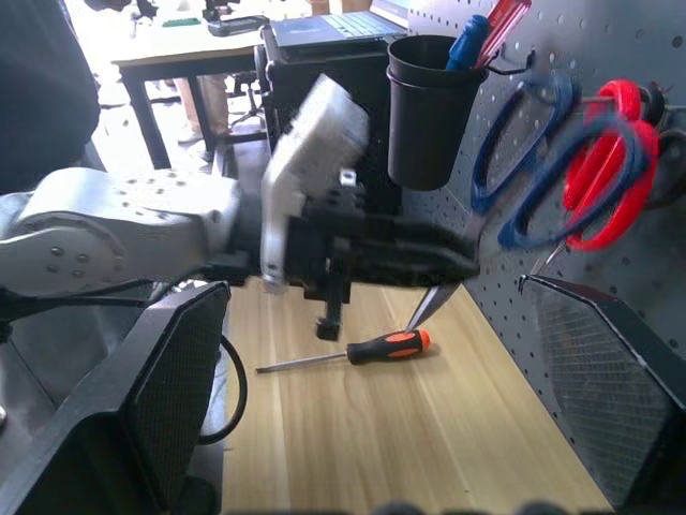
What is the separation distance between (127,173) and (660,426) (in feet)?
0.84

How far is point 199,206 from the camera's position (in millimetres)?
224

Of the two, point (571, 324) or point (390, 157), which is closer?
point (571, 324)

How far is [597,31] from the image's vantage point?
0.27m

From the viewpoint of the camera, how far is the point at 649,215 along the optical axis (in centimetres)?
24.5

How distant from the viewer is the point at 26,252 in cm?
20.5

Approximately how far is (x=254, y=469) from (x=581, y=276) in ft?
0.99

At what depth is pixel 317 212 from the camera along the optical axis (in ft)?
0.72

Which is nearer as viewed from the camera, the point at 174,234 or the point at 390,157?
the point at 174,234

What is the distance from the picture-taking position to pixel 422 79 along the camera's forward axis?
0.34 meters

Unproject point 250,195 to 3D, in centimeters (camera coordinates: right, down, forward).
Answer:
(-5.1, -3.6, 24.9)

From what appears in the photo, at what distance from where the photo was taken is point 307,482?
33.5 centimetres

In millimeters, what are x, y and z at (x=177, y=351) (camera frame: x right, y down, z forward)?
(-28, 17, 74)

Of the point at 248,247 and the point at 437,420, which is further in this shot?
the point at 437,420

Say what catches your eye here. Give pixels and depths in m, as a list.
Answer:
- orange-and-black screwdriver [364, 351]: 0.426 m

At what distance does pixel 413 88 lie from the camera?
34.8cm

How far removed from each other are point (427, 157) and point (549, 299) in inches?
12.34

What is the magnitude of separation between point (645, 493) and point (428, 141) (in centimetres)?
34.0
